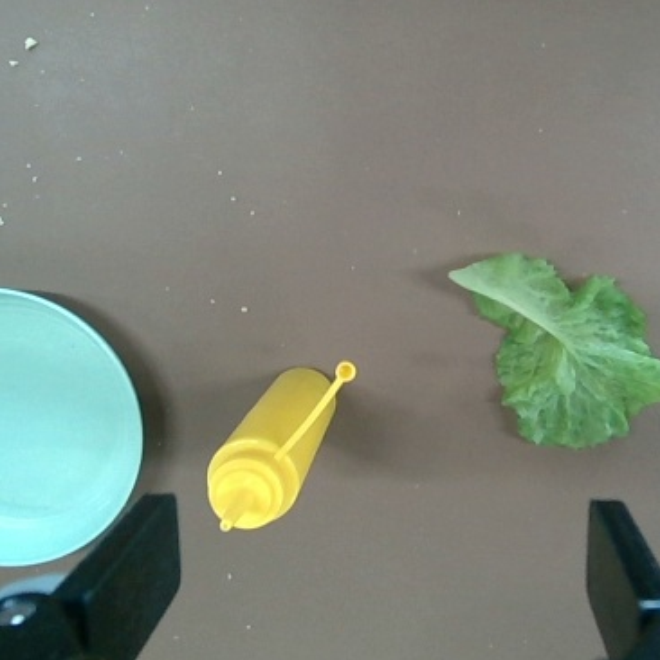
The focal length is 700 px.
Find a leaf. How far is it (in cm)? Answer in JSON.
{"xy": [577, 370], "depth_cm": 47.3}
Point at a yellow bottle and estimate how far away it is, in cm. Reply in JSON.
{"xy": [256, 473], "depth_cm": 34.6}
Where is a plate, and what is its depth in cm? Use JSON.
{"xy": [0, 421], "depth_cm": 49.3}
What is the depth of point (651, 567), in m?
0.119
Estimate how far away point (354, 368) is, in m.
0.487
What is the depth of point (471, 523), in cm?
50.8
